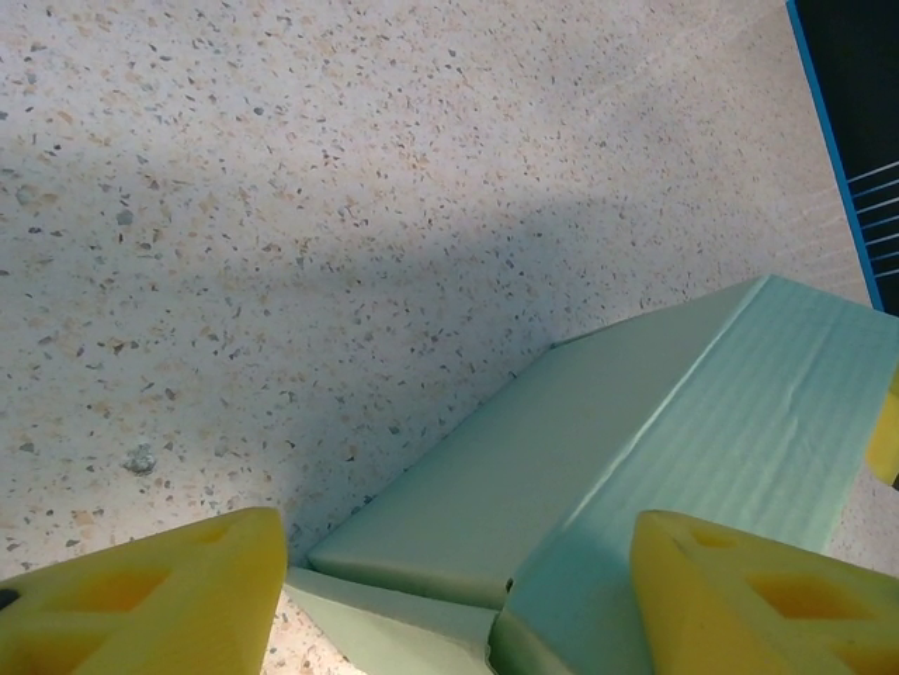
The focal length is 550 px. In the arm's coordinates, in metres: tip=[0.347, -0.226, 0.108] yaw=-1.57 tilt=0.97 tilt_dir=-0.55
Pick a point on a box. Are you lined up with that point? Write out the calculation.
Box: at (618, 422)
Spot straight below the gripper: (267, 523)
Gap right in the image ≈ 0.056 m
Gap up in the image ≈ 0.026 m
Image right, in the arm's axes = (cos(yaw), sin(yaw)) = (cos(-1.57), sin(-1.57)) = (0.001, -1.000)
Image up, in the arm's axes = (-sin(yaw), cos(yaw)) = (1.000, 0.001)
Move = gap right · image right + gap up · image up = 0.056 · (0.001, -1.000) + 0.026 · (1.000, 0.001) = (0.026, -0.056) m
Target = tip + move = (0.347, -0.226) + (0.026, -0.056) = (0.373, -0.282) m
Distance to move = √(0.026² + (-0.056)²) = 0.062 m
Lined up (within 0.02 m)? 0.062 ≥ 0.02, so no
